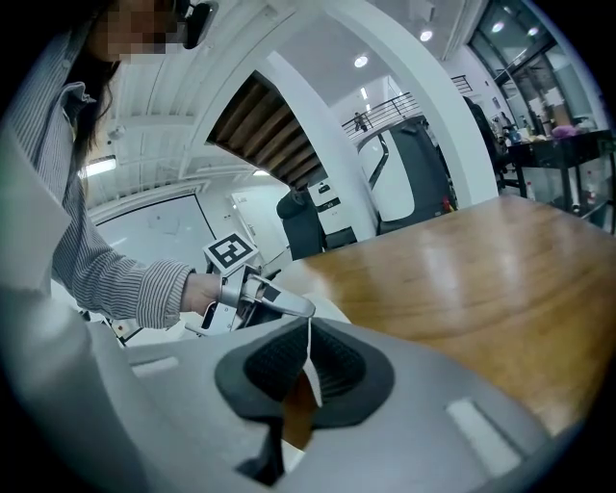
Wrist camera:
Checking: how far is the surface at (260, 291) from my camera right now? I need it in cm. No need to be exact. 19 centimeters
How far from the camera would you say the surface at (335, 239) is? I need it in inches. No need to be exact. 78 inches
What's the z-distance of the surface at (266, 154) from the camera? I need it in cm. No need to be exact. 221 centimeters
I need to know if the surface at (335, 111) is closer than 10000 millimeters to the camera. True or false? True
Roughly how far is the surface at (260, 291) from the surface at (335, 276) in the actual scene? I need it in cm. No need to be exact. 27 centimeters
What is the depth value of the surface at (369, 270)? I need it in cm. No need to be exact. 36 centimeters
